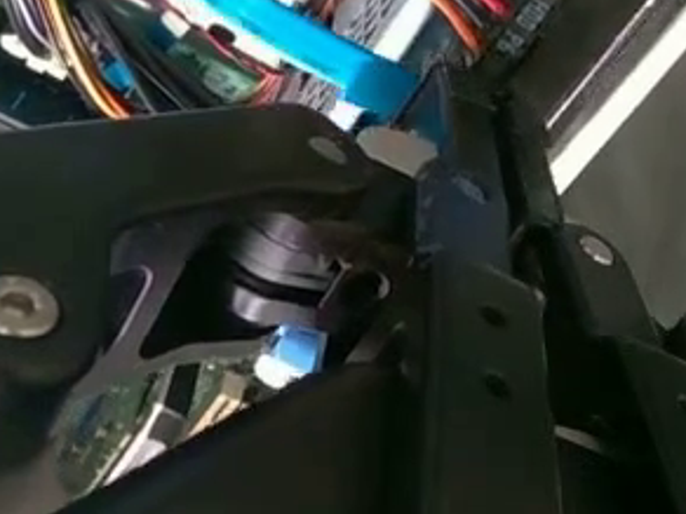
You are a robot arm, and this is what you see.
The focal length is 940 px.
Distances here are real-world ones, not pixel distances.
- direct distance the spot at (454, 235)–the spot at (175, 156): 3.3 centimetres
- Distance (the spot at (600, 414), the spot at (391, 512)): 3.5 centimetres
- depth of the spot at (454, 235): 10.7 centimetres
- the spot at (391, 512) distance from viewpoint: 7.2 centimetres
